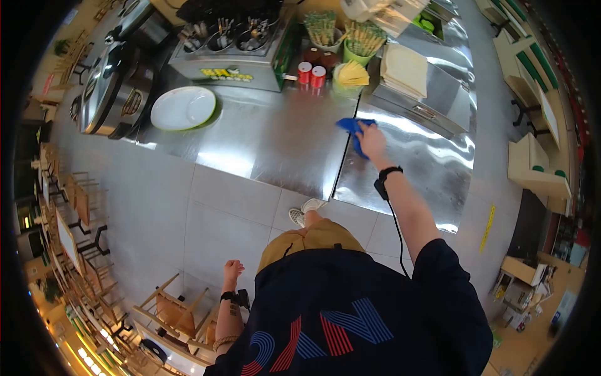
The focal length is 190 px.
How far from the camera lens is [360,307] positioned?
0.825 ft

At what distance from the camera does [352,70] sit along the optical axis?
0.572 metres

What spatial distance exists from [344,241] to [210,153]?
0.598 metres

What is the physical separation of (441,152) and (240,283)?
1912 mm

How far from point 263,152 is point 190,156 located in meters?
0.322

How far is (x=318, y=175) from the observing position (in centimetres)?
67.6

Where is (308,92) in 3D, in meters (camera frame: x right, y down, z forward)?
(0.015, -0.378, 0.688)

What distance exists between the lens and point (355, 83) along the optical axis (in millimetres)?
585

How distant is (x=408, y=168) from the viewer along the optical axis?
2.219ft

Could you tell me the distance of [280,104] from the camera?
672 millimetres

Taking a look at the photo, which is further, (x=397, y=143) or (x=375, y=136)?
(x=397, y=143)

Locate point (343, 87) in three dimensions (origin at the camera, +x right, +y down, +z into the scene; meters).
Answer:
(0.137, -0.361, 0.602)

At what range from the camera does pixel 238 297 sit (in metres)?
0.547

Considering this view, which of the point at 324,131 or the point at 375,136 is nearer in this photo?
the point at 375,136

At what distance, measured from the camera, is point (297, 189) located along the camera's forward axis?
0.688 metres

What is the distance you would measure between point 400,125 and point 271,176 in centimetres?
110.0

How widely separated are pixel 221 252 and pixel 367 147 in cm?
155.4

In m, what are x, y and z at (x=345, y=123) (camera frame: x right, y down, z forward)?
(0.149, -0.240, 0.664)

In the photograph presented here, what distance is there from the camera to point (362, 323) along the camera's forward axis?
0.706ft

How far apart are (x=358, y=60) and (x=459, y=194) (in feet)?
2.363
